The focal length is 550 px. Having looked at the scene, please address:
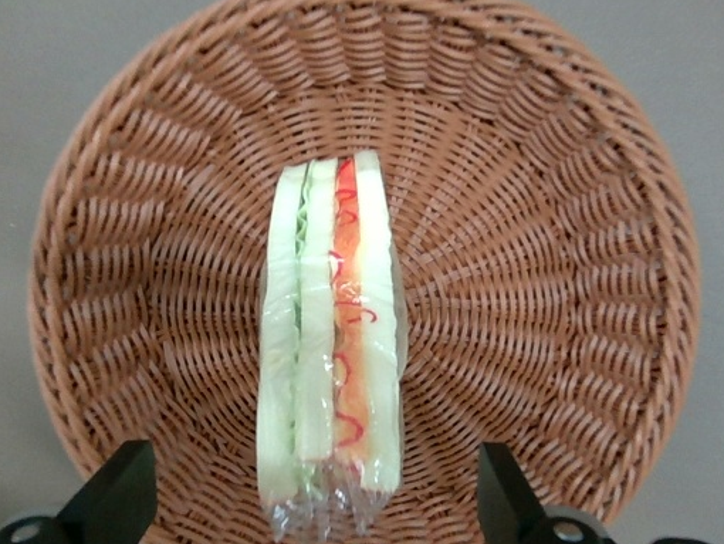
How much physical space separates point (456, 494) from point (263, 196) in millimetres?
185

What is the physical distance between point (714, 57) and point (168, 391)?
1.081 feet

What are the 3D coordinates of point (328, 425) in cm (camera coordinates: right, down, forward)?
(-1.1, 5.0, 17.8)

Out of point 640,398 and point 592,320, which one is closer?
point 640,398

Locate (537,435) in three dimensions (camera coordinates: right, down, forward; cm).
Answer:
(9.2, 8.5, 28.6)

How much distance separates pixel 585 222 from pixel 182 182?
0.653ft

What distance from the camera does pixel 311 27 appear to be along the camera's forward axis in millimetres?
236

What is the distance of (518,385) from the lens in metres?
0.286

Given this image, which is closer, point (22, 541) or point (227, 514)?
point (22, 541)

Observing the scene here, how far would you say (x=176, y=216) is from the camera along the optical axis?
27.6 cm

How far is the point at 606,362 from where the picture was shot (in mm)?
266

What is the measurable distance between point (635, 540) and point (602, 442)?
0.102m

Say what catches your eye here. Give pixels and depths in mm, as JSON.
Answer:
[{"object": "sandwich", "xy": [331, 354], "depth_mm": 187}, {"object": "round reddish-brown basket", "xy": [543, 283], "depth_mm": 279}]

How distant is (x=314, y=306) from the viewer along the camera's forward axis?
0.633ft

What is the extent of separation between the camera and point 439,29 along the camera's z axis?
232mm

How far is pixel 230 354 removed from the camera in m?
0.286

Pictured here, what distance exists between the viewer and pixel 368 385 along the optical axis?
0.604ft

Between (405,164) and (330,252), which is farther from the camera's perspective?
(405,164)
